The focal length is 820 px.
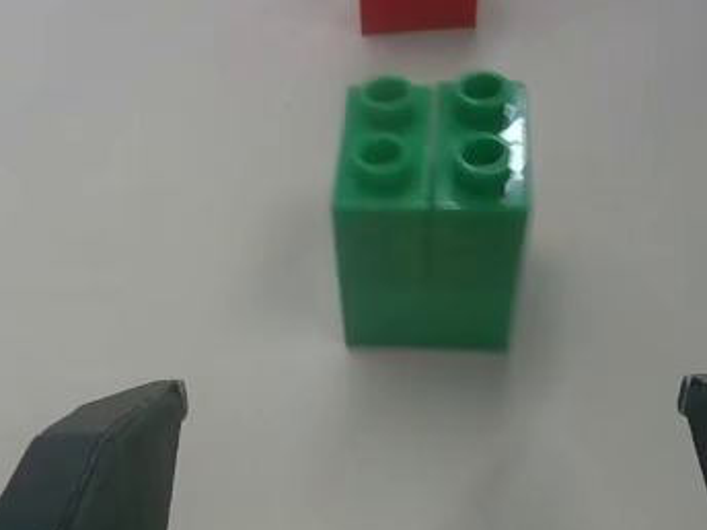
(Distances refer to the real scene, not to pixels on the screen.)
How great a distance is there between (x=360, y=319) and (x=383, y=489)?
3.3cm

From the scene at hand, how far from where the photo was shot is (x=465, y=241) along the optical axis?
0.138 metres

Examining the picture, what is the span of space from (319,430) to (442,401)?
0.076 feet

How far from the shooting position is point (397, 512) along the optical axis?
0.438ft

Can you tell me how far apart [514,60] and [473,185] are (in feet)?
0.318

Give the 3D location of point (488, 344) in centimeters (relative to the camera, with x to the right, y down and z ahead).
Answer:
(2.6, 1.5, 15.6)

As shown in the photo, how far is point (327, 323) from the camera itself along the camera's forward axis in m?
0.163

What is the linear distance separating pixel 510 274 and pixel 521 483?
0.119ft

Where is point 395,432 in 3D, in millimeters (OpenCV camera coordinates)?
(8, 30, 144)

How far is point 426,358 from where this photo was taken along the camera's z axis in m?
0.155

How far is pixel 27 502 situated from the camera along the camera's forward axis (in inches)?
2.56

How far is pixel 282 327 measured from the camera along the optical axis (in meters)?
0.163

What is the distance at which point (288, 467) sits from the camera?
0.140m

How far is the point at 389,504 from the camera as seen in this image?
0.134 meters

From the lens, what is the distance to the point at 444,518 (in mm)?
132

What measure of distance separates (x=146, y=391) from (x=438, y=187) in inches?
2.47

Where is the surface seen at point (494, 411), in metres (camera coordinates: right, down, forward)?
(0.025, 0.027, 0.146)

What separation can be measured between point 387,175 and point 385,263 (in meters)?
0.017
